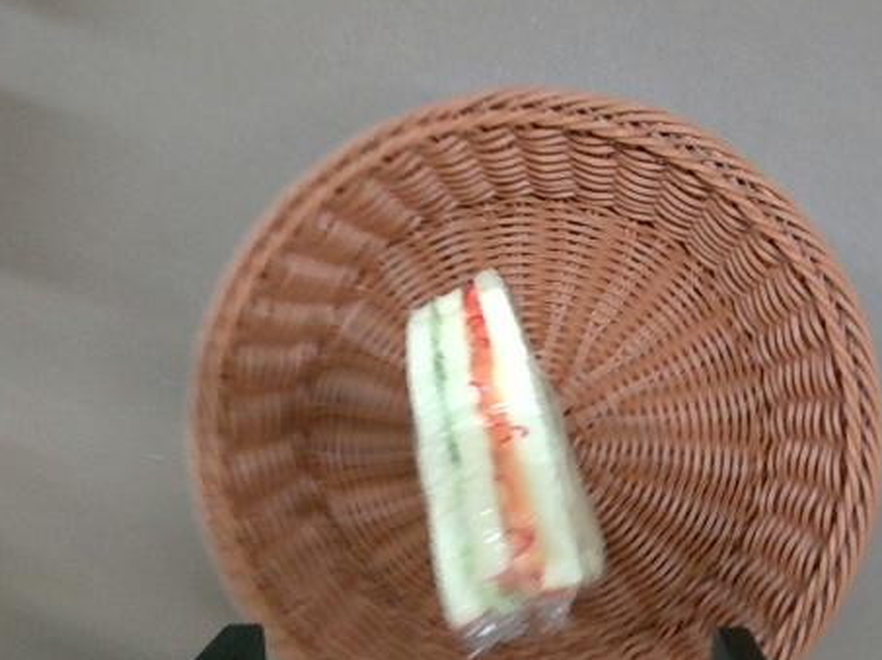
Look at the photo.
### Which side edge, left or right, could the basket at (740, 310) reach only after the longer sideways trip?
Left

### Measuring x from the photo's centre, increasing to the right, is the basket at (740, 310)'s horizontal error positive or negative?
Positive

